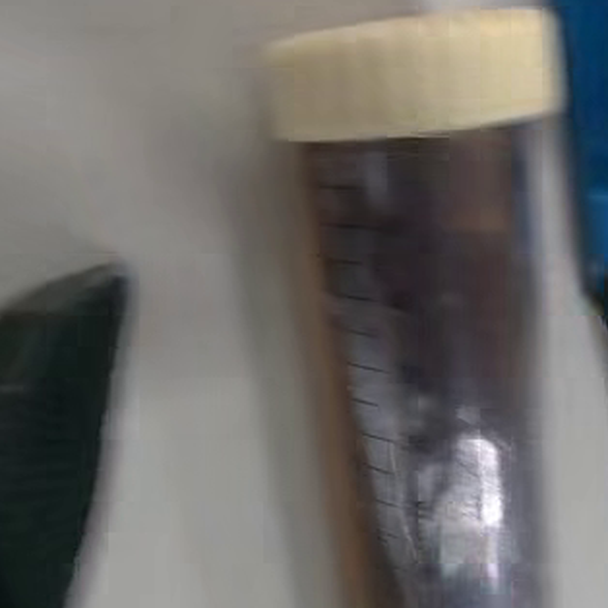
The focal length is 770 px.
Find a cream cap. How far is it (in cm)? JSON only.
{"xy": [415, 74], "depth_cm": 8.5}
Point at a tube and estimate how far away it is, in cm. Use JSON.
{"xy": [430, 395], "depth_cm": 9.5}
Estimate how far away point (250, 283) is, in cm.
10.9
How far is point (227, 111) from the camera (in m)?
0.103
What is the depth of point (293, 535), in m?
0.119
